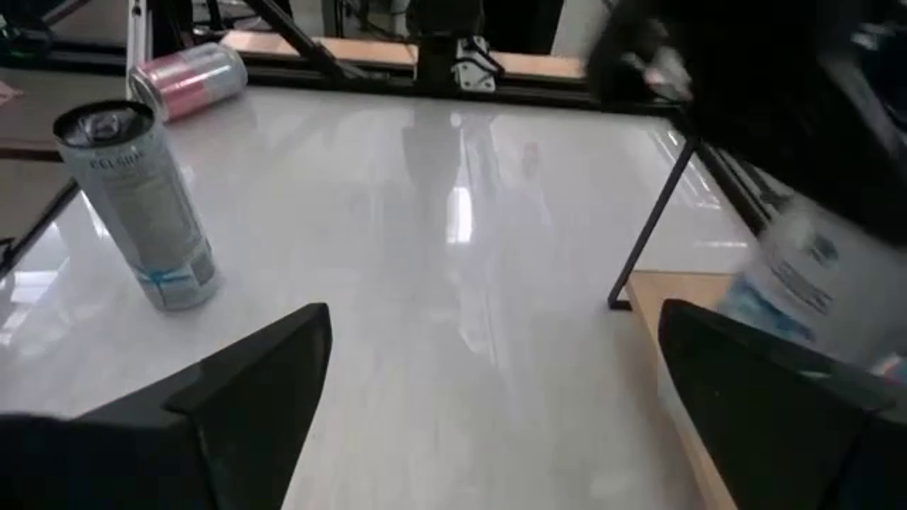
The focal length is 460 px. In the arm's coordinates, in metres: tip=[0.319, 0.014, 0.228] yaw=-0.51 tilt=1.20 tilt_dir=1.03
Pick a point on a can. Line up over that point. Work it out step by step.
Can: at (111, 139)
Where the gripper would land: below the picture
Offset right in the picture ≈ -0.211 m
Offset up in the picture ≈ 0.181 m
Picture right, in the arm's axes = (cos(yaw), sin(yaw)) = (cos(-0.51), sin(-0.51)) = (0.873, -0.488)
Picture up, in the arm's axes = (-sin(yaw), cos(yaw)) = (0.488, 0.873)
Move = offset right · picture right + offset up · picture up = -0.211 · (0.873, -0.488) + 0.181 · (0.488, 0.873) = (-0.096, 0.261) m
Target = tip + move = (0.319, 0.014) + (-0.096, 0.261) = (0.223, 0.275) m
Length of the move = √((-0.096)² + 0.261²) = 0.278 m
Lined up already (within 0.02 m)? 0.278 ≥ 0.02, so no
